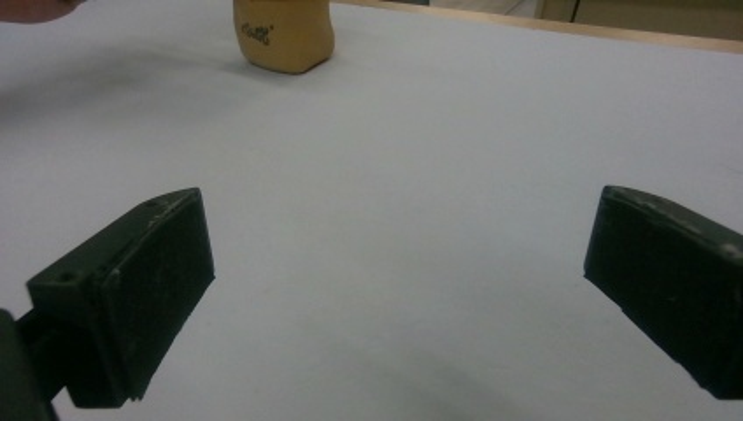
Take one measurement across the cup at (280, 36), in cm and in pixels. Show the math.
Actual size: about 8.1 cm
Endpoints: (237, 36), (333, 36)
Size in the image = 333 - 237 = 96 px
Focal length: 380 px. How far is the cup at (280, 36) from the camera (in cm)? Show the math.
Depth = focal length * actual size / size in the image = 380 * 8.1 / 96 = 32.1 cm
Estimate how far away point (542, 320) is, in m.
0.142
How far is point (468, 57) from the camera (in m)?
0.326
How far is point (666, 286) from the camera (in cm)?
7.0
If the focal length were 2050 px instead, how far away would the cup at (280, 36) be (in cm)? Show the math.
Depth = focal length * actual size / size in the image = 2050 * 8.1 / 96 = 173.0 cm
